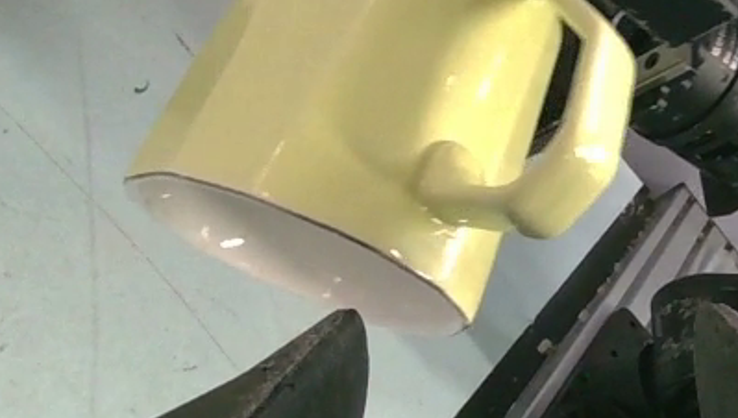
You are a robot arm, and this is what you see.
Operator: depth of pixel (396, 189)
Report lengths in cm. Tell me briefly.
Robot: Pixel (396, 189) has a depth from the camera of 16.0 cm.
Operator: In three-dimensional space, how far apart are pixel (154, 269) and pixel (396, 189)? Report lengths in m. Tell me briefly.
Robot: Pixel (154, 269) and pixel (396, 189) are 0.279 m apart.
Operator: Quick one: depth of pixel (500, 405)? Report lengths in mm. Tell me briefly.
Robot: The z-distance from the camera to pixel (500, 405) is 488 mm.
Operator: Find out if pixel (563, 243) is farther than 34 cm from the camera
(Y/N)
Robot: Y
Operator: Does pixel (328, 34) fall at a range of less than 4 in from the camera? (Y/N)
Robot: N
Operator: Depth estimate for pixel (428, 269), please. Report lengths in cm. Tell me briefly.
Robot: From the viewpoint of this photo, pixel (428, 269) is 16.2 cm away.
